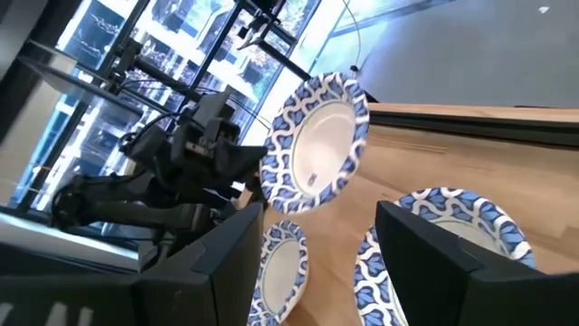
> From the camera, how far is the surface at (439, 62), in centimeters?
about 164.0 centimeters
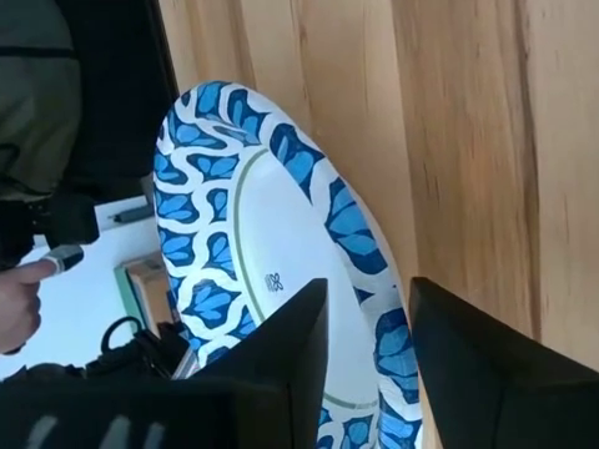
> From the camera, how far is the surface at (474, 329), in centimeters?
about 7.1 centimeters
